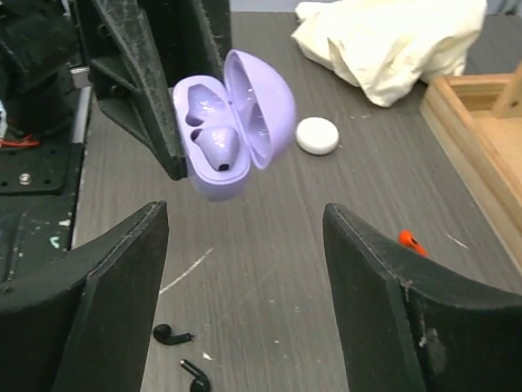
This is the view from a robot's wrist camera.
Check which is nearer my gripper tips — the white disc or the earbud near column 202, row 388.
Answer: earbud
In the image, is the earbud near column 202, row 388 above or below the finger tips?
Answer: below
